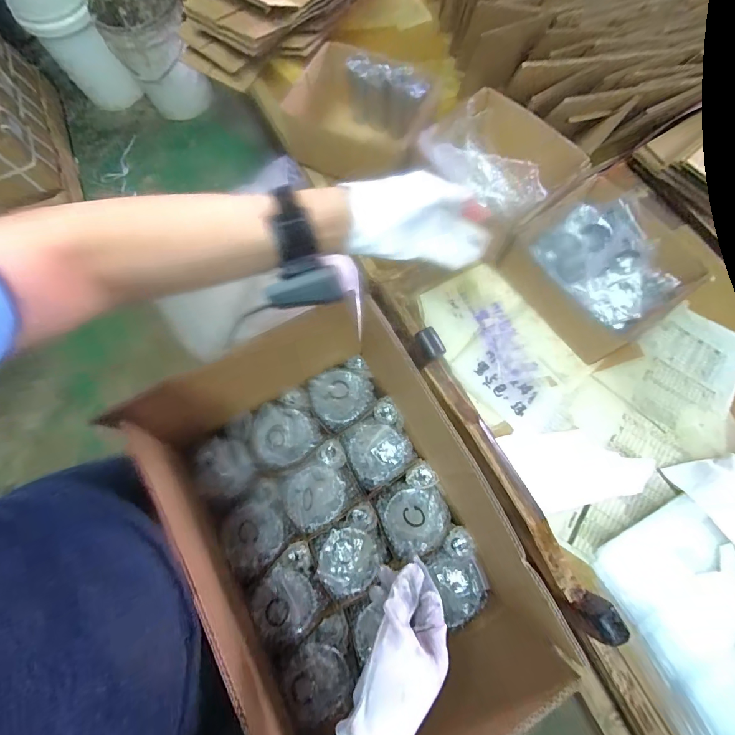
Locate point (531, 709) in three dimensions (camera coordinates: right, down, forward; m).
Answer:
(0.158, 0.330, 0.358)

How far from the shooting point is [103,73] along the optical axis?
160.5 centimetres

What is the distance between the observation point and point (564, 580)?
381mm

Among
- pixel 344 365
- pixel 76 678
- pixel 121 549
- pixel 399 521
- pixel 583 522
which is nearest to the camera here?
pixel 76 678

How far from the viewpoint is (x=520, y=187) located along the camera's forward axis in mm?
506

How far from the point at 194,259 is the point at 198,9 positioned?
2.139ft

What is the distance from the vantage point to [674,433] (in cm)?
50.4

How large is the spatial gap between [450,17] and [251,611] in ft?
3.435

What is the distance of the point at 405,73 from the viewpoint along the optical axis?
55.6 centimetres

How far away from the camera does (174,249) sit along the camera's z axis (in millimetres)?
288

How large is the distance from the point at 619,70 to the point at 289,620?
35.42 inches

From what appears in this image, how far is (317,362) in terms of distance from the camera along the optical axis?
647mm

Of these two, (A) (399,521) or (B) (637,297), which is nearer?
(B) (637,297)

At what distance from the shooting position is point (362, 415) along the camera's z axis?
0.631 meters

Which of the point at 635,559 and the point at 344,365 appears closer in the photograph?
the point at 635,559

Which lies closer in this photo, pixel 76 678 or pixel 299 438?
pixel 76 678

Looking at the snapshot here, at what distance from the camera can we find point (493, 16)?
0.533 meters

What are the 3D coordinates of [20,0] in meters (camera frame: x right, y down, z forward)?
(-1.298, -1.373, 1.391)

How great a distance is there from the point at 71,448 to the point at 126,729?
291 mm

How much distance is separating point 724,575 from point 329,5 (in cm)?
99.6

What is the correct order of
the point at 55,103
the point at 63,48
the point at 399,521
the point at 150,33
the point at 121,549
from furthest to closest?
the point at 55,103
the point at 63,48
the point at 150,33
the point at 399,521
the point at 121,549

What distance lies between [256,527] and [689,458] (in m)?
0.619

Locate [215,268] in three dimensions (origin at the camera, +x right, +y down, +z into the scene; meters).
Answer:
(-0.129, -0.084, 0.316)
